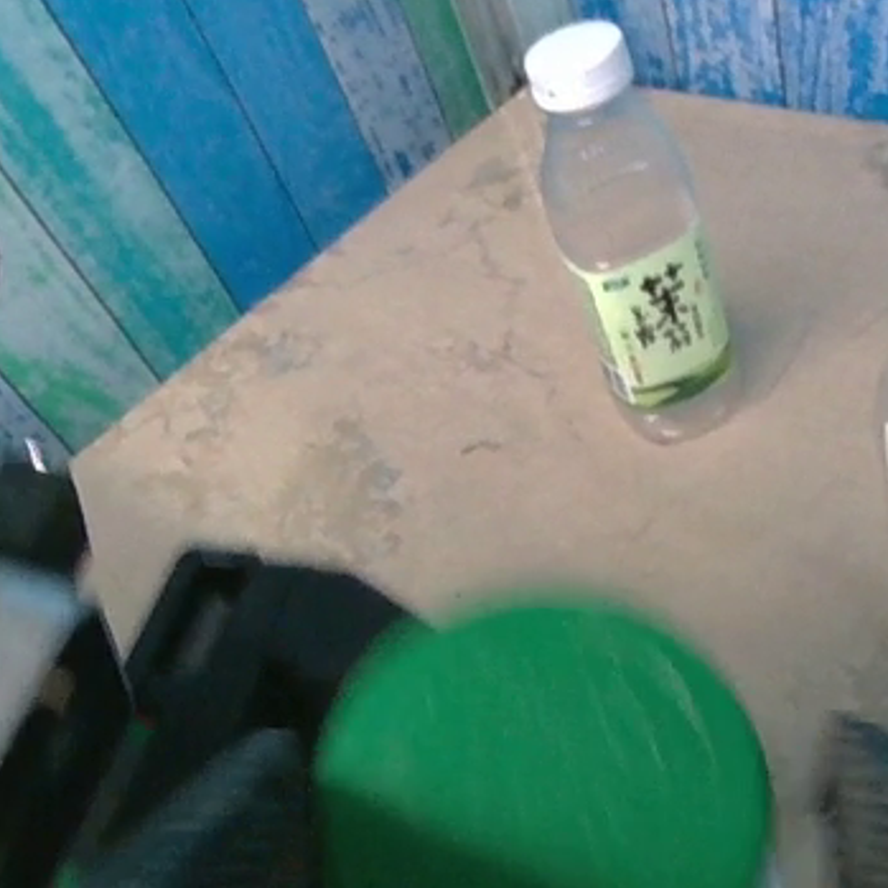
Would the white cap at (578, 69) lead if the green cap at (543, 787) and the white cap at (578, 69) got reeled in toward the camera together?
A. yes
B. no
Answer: B.
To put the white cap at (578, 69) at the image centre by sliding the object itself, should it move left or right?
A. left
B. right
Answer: A.
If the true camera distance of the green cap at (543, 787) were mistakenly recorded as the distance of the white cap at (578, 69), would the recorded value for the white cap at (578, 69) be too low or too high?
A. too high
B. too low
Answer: B.
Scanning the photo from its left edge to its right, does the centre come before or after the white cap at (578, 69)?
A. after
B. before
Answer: B.
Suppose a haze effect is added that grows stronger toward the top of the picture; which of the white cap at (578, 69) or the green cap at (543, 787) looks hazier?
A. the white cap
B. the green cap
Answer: A.
